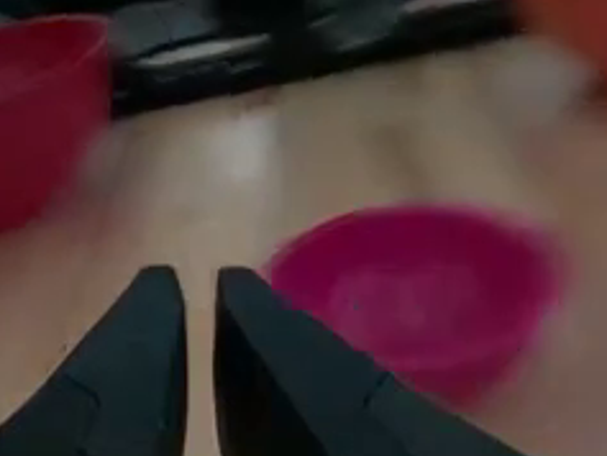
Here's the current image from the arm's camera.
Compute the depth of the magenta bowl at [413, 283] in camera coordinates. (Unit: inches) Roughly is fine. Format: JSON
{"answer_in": 15}
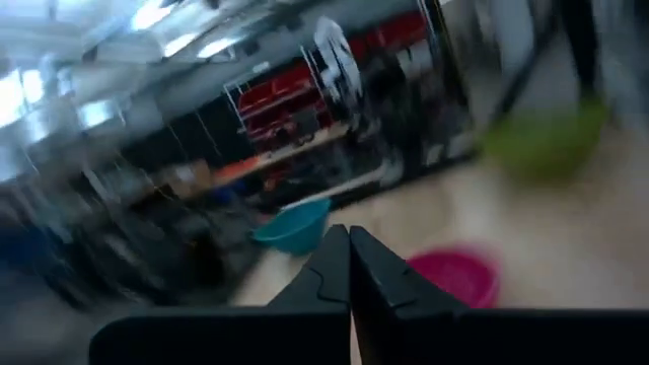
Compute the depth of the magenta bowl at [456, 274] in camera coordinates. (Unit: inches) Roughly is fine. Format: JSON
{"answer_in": 14}
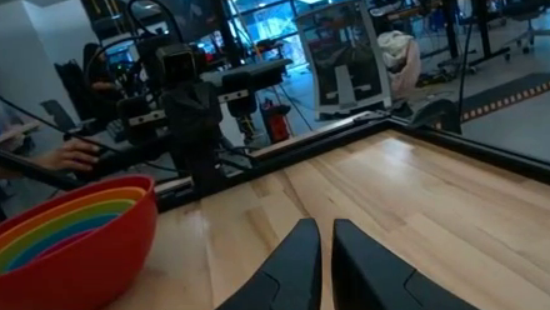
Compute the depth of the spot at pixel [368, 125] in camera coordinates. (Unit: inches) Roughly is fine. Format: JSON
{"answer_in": 32}
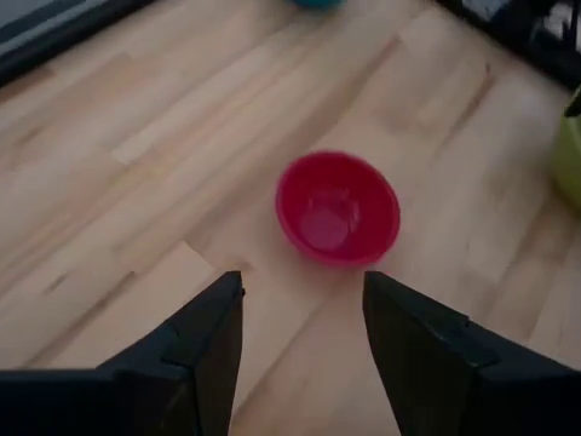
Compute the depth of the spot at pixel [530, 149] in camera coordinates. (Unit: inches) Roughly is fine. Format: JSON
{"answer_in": 21}
